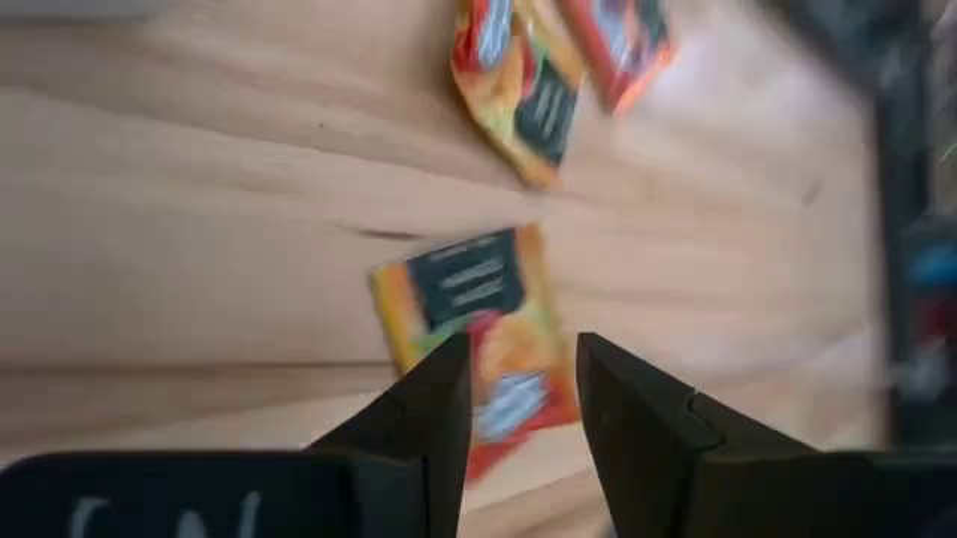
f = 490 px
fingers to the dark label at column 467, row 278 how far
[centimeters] 5.6 centimeters from the fingertips.
